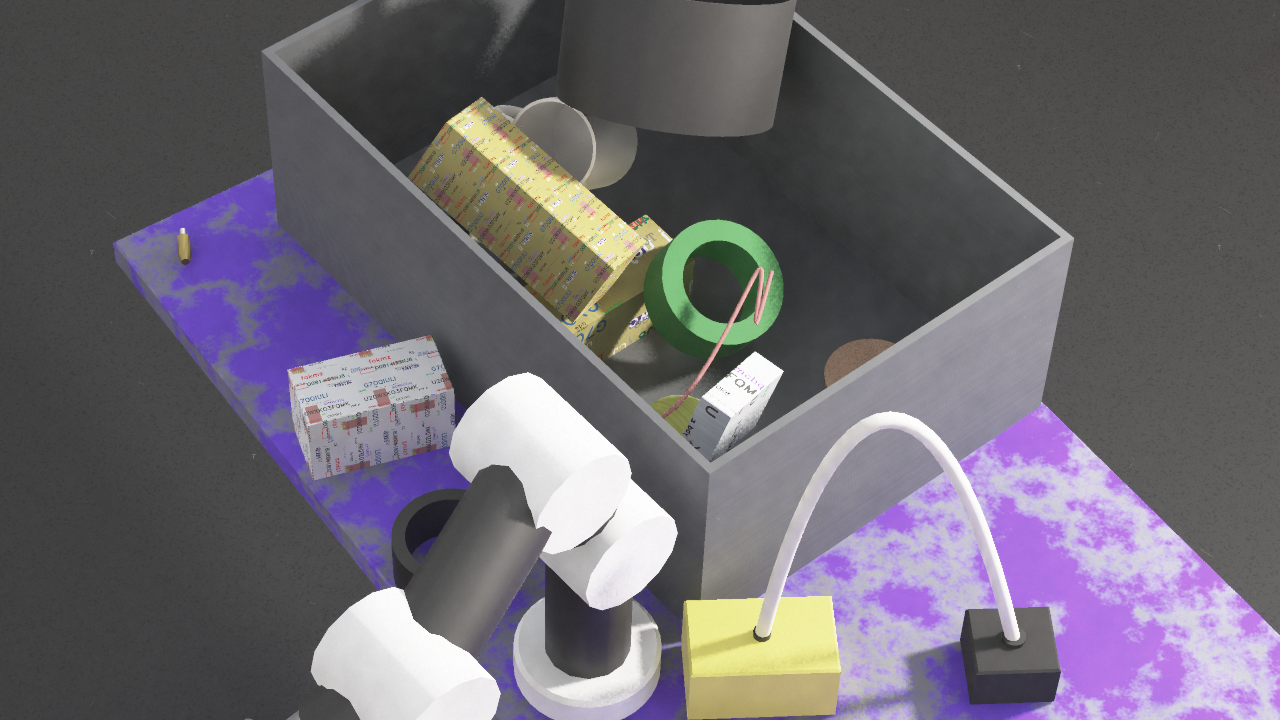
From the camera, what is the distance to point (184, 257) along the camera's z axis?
8.937 ft

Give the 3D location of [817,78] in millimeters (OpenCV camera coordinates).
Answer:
(158, -251, 2661)

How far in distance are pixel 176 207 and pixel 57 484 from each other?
447mm

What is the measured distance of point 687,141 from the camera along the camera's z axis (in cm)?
284.8

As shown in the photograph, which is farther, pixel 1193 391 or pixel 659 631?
pixel 1193 391

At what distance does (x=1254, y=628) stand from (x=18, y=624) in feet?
4.713

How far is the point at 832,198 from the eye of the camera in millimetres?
2741

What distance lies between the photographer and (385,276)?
2.627 meters

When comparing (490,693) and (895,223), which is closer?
(490,693)

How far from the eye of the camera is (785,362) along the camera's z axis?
267.1 cm

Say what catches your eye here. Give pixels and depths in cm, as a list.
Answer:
- box [526,209]: 255.0 cm

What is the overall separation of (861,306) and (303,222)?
514 mm

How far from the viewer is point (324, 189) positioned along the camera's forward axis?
2640 mm

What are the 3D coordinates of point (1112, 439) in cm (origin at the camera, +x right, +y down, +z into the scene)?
(55.4, 9.3, 350.0)

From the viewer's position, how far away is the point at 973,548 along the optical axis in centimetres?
254.5

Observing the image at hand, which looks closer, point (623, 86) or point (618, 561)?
point (618, 561)

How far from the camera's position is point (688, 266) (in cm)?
266.0

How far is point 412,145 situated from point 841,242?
0.416 m
